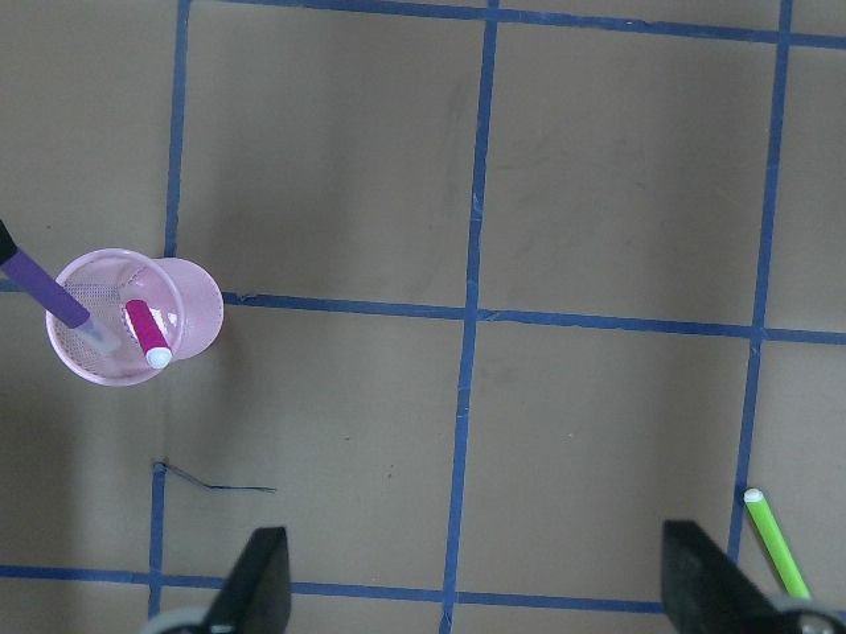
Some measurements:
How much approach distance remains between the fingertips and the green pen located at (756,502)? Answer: 0.334 m
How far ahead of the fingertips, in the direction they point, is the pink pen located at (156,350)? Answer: 0.230 m
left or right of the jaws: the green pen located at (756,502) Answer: right
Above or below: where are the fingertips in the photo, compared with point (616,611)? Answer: above
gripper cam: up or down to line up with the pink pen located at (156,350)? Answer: up
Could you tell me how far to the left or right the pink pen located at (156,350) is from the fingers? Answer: left by 0.183 m
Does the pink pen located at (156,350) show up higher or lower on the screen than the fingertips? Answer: higher
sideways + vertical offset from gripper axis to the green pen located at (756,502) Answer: right by 0.260 m / down by 0.133 m
